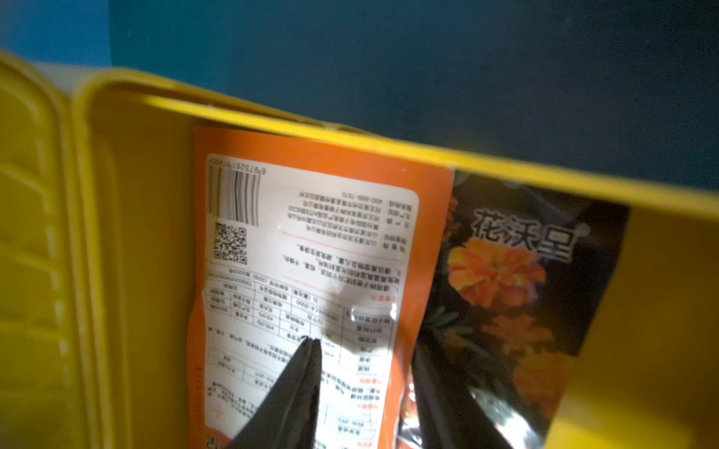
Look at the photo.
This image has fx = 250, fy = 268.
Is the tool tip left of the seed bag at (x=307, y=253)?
no

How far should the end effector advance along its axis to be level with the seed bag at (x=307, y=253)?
1.4 centimeters

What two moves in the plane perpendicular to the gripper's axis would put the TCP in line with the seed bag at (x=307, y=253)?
left: 2.4 centimeters, up: 3.6 centimeters

